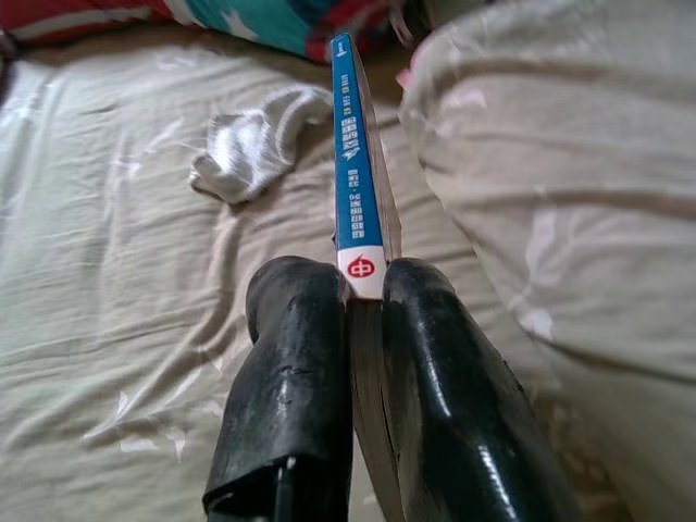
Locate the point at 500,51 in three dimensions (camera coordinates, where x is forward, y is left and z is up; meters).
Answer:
(0.392, -0.144, 0.187)

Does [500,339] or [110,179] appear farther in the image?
[110,179]

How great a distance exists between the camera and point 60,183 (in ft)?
1.966

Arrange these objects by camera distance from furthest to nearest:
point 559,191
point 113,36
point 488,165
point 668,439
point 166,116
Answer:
point 113,36 > point 166,116 > point 488,165 > point 559,191 > point 668,439

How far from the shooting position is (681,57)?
0.334 m

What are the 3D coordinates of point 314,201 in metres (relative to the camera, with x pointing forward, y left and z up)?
(0.492, 0.033, 0.062)

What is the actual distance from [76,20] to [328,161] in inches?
25.69

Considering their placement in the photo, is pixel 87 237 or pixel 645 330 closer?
pixel 645 330

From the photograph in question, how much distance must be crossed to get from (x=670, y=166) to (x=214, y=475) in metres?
0.338

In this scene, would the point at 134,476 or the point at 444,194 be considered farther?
the point at 444,194

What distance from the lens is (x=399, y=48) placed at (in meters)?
0.583

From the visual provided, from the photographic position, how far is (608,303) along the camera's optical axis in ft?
0.870

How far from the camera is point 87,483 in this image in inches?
13.87

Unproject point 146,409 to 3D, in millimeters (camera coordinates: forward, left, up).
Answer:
(381, 174, -135)

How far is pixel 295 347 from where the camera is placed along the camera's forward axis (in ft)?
0.204

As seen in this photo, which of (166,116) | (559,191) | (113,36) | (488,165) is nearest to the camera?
(559,191)

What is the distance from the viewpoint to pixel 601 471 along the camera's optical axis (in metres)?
0.279

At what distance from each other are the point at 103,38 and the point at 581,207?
905 millimetres

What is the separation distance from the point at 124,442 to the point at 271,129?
375 mm

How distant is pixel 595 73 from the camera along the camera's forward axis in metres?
0.348

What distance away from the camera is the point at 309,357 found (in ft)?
0.200

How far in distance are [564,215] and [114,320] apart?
0.430 meters

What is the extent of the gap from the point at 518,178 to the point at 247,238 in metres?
0.286
